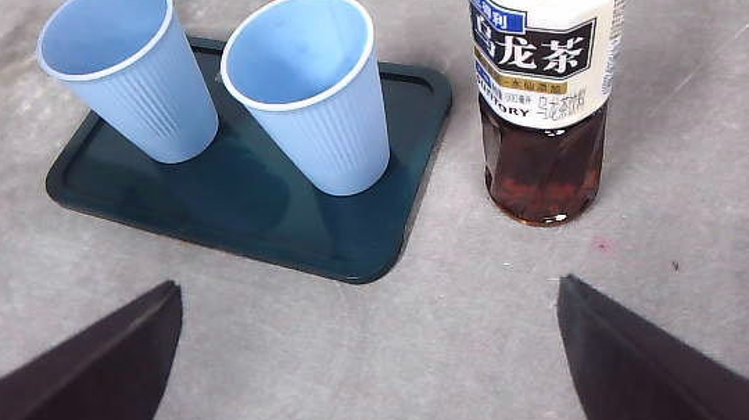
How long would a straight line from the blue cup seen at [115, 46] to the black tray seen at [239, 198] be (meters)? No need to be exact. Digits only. 0.13
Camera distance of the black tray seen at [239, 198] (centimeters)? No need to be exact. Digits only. 41
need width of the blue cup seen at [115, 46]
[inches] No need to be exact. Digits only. 3
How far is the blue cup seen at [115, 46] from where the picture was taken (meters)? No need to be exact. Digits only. 0.41
